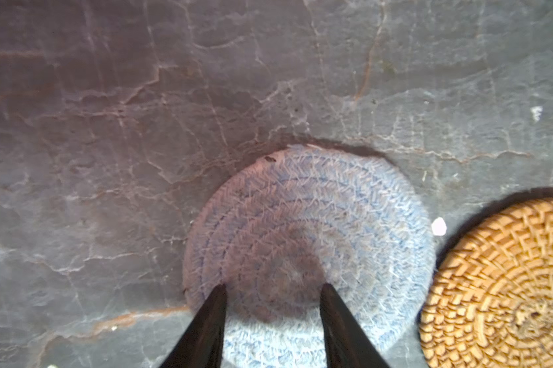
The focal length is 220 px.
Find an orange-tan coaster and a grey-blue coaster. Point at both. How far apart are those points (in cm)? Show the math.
Orange-tan coaster: at (508, 309), depth ≈ 10.5 cm
Grey-blue coaster: at (319, 215), depth ≈ 9.1 cm
Offset in the image plane ≈ 10.2 cm
Depth offset = 10.5 − 9.1 = 1.4 cm
Straight-line distance = √(offset in the image plane² + depth offset²) = √(10.2² + 1.4²) = 10.3 cm
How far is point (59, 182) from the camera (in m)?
0.090
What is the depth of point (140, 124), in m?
0.087
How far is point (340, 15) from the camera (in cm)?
8.3
